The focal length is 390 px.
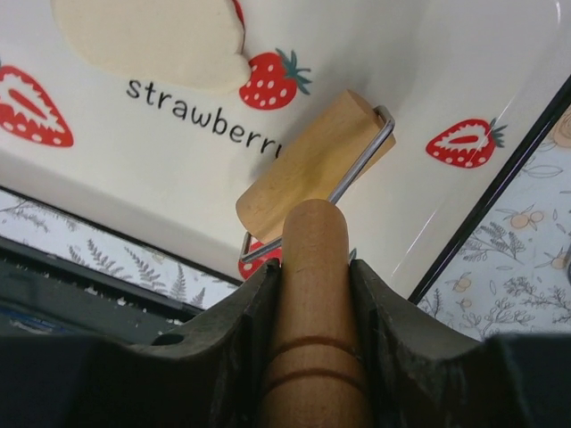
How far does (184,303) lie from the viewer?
32.9 cm

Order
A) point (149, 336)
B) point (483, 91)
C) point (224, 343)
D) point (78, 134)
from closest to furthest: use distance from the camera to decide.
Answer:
point (224, 343) → point (483, 91) → point (78, 134) → point (149, 336)

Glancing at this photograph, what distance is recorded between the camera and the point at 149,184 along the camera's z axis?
0.279 metres

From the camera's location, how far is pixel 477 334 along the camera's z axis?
294 mm

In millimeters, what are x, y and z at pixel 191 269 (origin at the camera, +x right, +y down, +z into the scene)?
(-73, 44, 310)

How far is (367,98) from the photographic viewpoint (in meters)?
0.224

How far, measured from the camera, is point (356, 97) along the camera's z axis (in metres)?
0.206

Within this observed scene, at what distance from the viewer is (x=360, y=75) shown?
8.62 inches

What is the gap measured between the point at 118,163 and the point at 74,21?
8.8 centimetres

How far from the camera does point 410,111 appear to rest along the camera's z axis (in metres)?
0.223

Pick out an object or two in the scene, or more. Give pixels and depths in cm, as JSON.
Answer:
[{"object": "strawberry tray", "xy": [472, 72], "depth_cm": 20.7}, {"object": "wooden roller", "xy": [311, 170], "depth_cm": 21.2}]

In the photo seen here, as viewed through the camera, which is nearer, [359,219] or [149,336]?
[359,219]

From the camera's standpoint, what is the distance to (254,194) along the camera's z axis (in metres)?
0.229

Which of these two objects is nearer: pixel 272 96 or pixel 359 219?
pixel 272 96

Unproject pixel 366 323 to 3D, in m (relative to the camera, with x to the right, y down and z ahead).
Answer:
(0.022, 0.030, 0.104)

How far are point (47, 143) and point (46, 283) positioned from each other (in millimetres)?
132

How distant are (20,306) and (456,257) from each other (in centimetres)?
37.1
